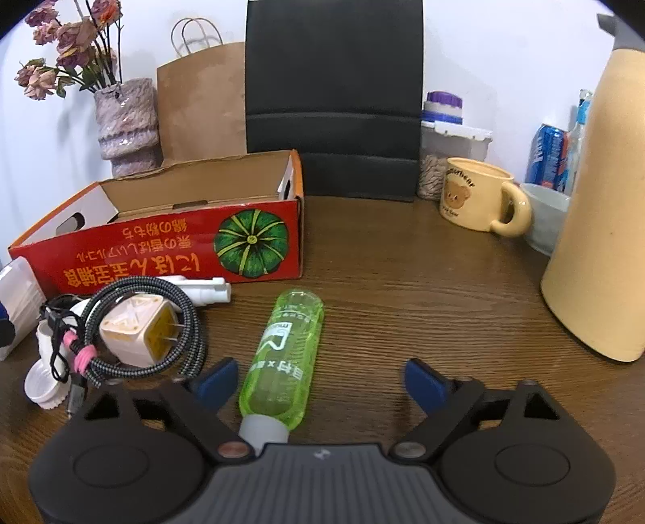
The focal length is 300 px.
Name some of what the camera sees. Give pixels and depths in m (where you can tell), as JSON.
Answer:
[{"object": "charger", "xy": [141, 331], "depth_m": 0.154}, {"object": "yellow mug", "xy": [480, 198], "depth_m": 0.319}, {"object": "green spray bottle", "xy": [284, 359], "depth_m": 0.144}, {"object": "tall yellow thermos", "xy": [605, 210]}]

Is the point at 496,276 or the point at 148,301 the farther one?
the point at 496,276

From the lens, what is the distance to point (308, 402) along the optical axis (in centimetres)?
15.7

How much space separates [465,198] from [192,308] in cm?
32.5

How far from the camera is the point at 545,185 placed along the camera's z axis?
410 millimetres

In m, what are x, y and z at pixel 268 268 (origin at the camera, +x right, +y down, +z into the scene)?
(-0.045, -0.018, 0.241)

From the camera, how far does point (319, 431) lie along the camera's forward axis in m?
0.142

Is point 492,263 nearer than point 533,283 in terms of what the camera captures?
No

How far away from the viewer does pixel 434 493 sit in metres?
0.042

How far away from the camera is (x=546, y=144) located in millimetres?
375

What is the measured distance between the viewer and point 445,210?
0.367 metres

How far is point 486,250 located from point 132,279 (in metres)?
0.343

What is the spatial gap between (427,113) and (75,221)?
51.9cm

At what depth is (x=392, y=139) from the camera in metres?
0.372

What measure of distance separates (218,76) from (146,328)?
0.450 metres

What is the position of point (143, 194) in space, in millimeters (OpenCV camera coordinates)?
(-285, -153, 392)

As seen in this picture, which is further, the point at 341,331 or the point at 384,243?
the point at 384,243

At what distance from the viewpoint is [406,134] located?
36.2 cm
